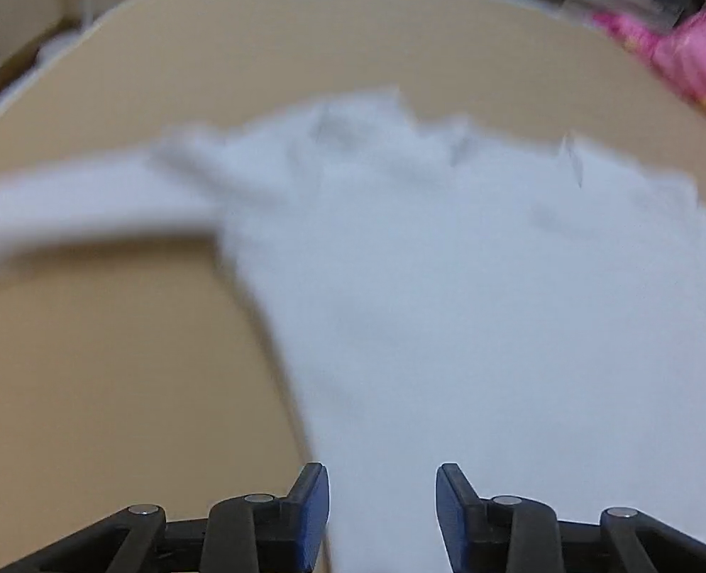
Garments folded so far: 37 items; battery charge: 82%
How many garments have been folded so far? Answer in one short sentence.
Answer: So far, 37 items have been folded.
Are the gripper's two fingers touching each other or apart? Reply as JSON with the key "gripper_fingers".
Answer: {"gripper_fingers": "apart"}
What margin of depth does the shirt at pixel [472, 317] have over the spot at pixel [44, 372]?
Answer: 64 millimeters
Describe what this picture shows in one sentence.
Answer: A blurry white long-sleeved garment lies spread out on a tan surface, with the two dark fingers of a gripper at the bottom edge and something pink in the top right corner.
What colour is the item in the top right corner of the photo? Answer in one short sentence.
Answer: It is bright pink.
